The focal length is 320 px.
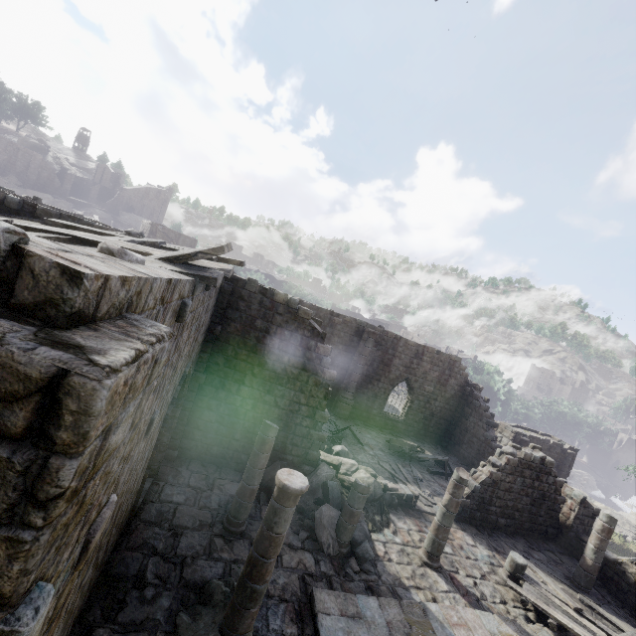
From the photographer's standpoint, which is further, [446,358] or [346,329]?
[446,358]

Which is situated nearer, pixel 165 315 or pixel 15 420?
pixel 15 420

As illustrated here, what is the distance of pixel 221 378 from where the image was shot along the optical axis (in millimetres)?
11594

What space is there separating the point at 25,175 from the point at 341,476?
79.4 meters

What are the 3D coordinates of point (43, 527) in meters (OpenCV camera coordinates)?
(-1.20, 0.91, 1.39)

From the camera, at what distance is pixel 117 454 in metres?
2.21

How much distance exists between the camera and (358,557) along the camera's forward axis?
995 centimetres

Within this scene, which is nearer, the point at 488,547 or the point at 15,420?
the point at 15,420

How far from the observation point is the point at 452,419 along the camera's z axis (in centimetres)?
2488

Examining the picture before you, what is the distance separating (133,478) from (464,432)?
75.8ft

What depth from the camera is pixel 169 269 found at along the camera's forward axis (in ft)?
18.7

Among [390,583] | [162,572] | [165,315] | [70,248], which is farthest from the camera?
[390,583]

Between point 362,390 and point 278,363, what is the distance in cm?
1272

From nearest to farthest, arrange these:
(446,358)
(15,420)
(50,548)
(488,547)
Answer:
(15,420) → (50,548) → (488,547) → (446,358)

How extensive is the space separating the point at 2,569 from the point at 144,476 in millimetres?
7970

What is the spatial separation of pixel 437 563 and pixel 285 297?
10554 millimetres

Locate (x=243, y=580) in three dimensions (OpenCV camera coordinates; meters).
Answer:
(-1.36, 4.81, 5.82)

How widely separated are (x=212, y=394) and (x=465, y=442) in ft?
64.8

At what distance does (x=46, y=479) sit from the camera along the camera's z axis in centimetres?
135

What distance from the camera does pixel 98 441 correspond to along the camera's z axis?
5.29 feet

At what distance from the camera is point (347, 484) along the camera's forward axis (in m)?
12.5

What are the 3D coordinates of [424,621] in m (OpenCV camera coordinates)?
(2.76, 7.85, 8.22)

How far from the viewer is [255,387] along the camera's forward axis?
11852 millimetres
